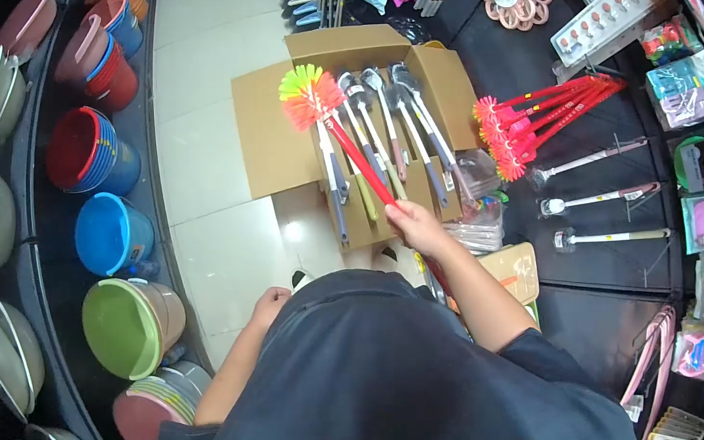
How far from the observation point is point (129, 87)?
104.2cm

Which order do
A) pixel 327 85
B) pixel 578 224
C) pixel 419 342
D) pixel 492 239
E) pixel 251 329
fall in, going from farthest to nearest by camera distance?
pixel 492 239 > pixel 578 224 > pixel 251 329 > pixel 327 85 > pixel 419 342

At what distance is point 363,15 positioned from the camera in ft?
4.077

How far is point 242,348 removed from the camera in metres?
0.465

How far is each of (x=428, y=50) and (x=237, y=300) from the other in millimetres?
1365

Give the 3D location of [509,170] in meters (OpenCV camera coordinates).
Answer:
(0.490, -0.152, 0.820)

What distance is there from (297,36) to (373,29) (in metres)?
0.285

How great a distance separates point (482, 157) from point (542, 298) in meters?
0.692

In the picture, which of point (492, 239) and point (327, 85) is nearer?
point (327, 85)

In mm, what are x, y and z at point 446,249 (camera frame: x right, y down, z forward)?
(147, 46, 443)

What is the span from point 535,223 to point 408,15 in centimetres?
108.9

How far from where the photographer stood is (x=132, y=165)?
42.09 inches

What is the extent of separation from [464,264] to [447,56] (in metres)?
0.874

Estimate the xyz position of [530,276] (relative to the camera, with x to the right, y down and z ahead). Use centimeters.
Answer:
(74.1, 23.4, 105.9)

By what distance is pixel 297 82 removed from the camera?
39.6 centimetres

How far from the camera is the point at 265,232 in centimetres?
137.2

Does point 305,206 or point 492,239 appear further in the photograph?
point 305,206

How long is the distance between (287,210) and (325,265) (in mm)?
324

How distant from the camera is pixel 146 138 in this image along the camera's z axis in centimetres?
118.7

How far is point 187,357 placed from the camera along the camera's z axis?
3.522ft

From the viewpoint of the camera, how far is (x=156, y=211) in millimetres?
1167

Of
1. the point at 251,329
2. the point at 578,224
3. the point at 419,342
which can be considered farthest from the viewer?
the point at 578,224

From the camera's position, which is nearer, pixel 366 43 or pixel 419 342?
pixel 419 342
